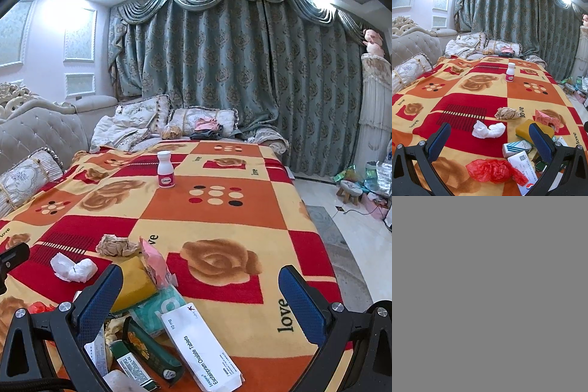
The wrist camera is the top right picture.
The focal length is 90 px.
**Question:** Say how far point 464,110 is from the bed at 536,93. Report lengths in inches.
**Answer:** 14.0 inches

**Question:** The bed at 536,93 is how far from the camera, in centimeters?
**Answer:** 43.6 centimeters

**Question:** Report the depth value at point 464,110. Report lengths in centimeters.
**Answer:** 32.2 centimeters

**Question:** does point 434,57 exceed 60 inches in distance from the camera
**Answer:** no

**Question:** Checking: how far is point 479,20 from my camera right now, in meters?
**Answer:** 1.447 meters

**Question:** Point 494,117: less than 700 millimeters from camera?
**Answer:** yes

